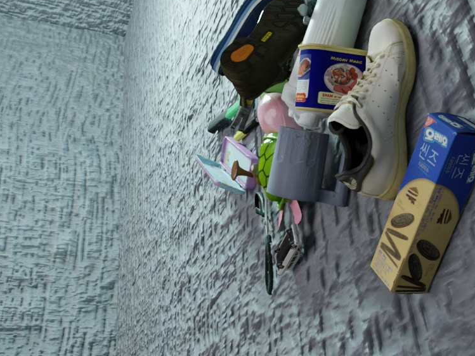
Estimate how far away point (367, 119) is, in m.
0.718
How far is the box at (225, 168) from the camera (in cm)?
131.2
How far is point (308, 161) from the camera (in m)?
0.844
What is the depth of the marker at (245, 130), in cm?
130.3
